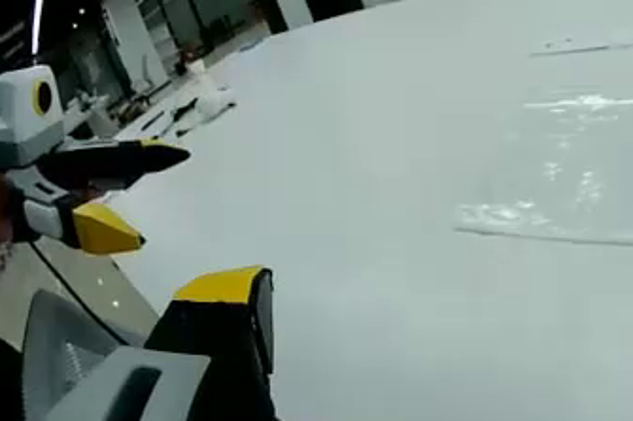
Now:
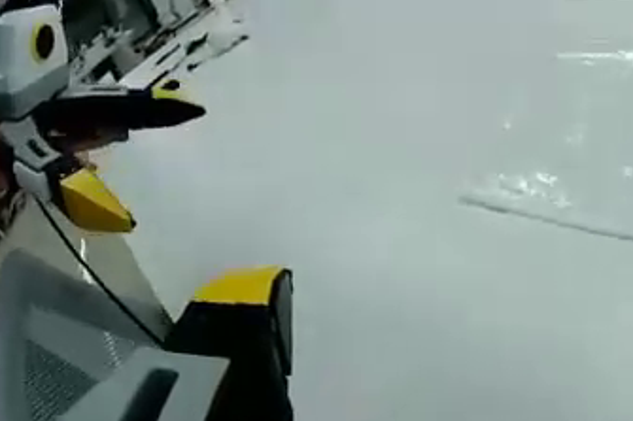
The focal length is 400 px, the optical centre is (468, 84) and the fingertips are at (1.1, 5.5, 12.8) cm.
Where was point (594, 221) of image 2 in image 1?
[570, 234]
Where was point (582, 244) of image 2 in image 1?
[562, 252]
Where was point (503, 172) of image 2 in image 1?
[486, 203]
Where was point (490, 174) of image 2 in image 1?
[476, 206]
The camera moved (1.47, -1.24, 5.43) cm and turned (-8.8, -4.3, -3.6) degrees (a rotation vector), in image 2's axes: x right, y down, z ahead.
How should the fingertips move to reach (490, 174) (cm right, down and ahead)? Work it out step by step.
In image 1: (476, 206)
Lens distortion: too large to triangulate
Estimated depth ≈ 30.7 cm
Right of the camera ≈ 1.7 cm
Down from the camera ≈ 7.1 cm
Offset = (right, down, depth) - fingertips = (1.7, 7.1, 30.7) - (1.1, 5.5, 12.8) = (0.6, 1.6, 17.9) cm
Between the fingers? no
